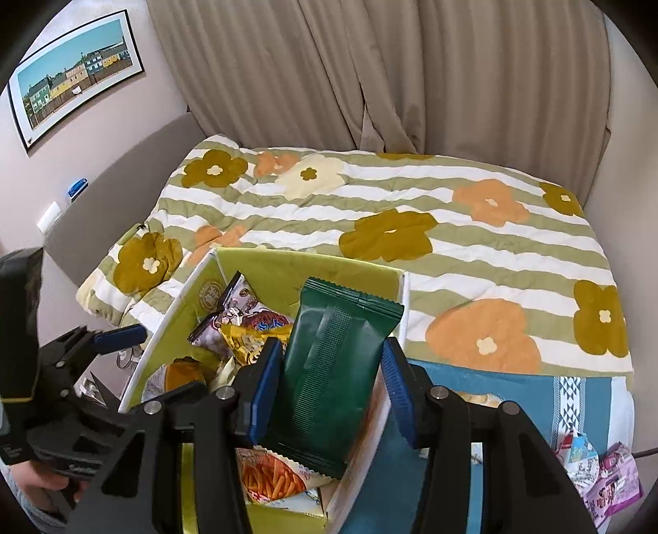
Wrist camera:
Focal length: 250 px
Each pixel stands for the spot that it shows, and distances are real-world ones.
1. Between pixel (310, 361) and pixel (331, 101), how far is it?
120.2 cm.
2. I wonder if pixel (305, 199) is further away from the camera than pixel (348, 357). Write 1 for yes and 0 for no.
1
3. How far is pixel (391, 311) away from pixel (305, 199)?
81.5 cm.
